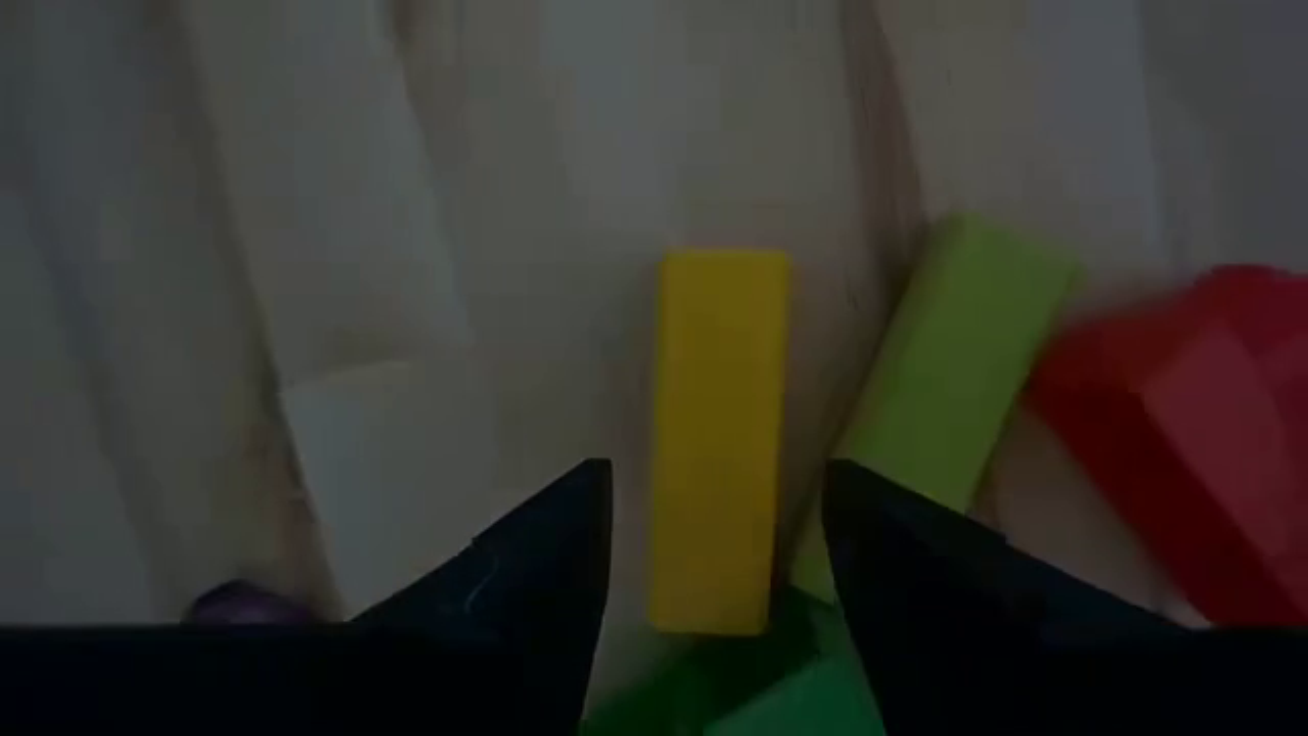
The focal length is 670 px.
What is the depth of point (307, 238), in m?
0.140
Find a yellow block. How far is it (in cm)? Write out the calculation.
Position in the image: (724, 297)
Opposite edges: (710, 632), (725, 252)
Size in the image = sqrt((725 - 710)^2 + (632 - 252)^2) = 380 px
Actual size: about 7.1 cm
Depth = focal length * actual size / size in the image = 670 * 7.1 / 380 = 12.5 cm
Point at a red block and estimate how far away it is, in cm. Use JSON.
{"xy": [1170, 385], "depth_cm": 10.0}
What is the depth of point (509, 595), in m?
0.062
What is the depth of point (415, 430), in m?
0.144
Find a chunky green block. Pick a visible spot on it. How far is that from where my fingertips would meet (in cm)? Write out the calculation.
Where the fingertips would meet: at (723, 484), depth: about 10.9 cm
Chunky green block: at (992, 283), depth: about 11.7 cm
Forward = object depth - fingertip depth = 11.7 - 10.9 = 0.8 cm
Right of the fingertips: about 4.8 cm
Down from the fingertips: about -3.4 cm
Straight-line distance = sqrt(forward^2 + right^2 + down^2) = sqrt(0.8^2 + 4.8^2 + (-3.4)^2) = 5.9 cm
